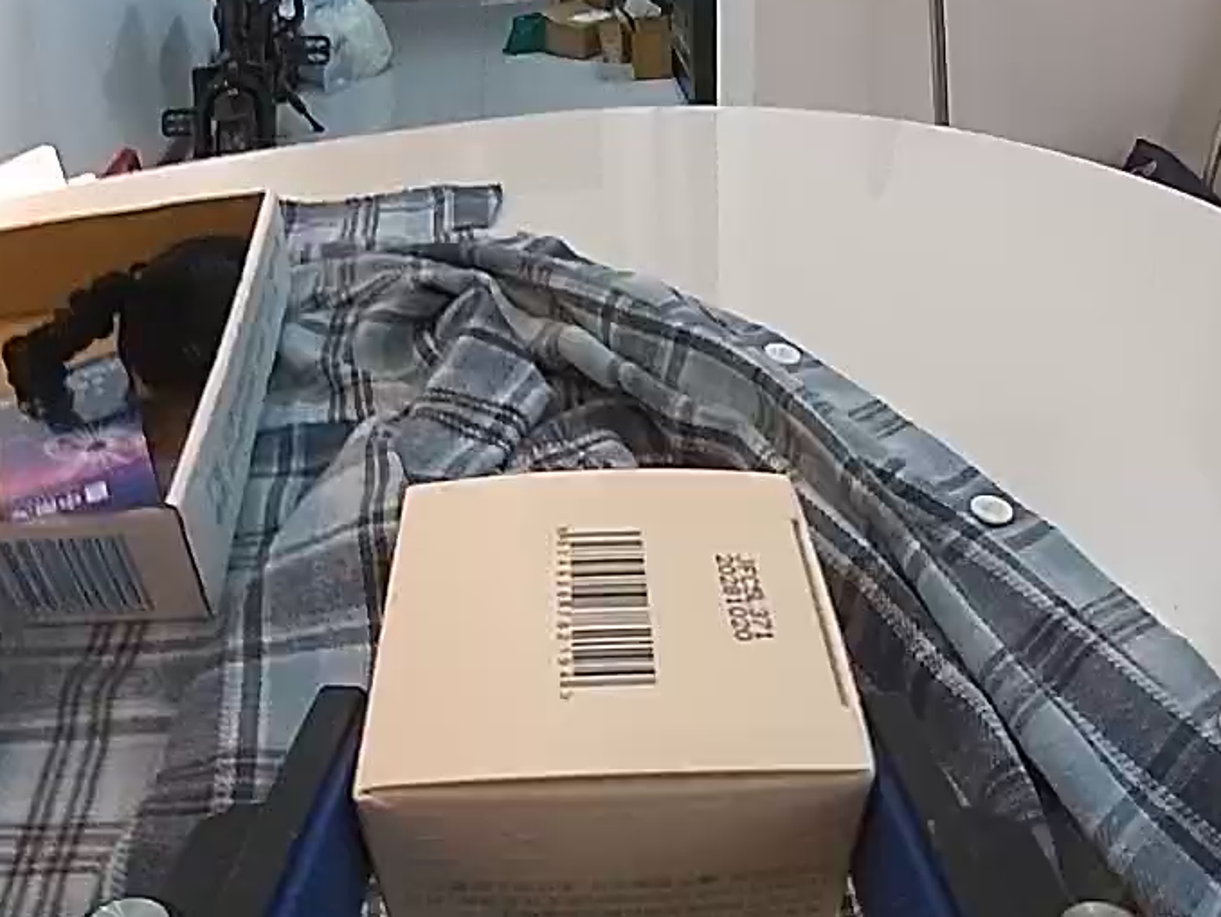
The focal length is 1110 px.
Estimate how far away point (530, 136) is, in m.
0.570
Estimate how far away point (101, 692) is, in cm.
25.5
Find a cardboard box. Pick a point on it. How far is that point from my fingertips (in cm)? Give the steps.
Where the fingertips would meet: at (606, 736), depth ≈ 12.9 cm
Cardboard box: at (618, 759), depth ≈ 10.2 cm
Ahead = object depth − fingertip depth = 10.2 − 12.9 = -2.7 cm
Right of the fingertips ≈ 0.1 cm
Down from the fingertips ≈ -0.6 cm
Straight-line distance = √(ahead² + right² + down²) = √((-2.7)² + 0.1² + (-0.6)²) = 2.8 cm
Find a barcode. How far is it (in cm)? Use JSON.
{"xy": [598, 564], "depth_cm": 12.5}
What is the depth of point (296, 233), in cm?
48.0
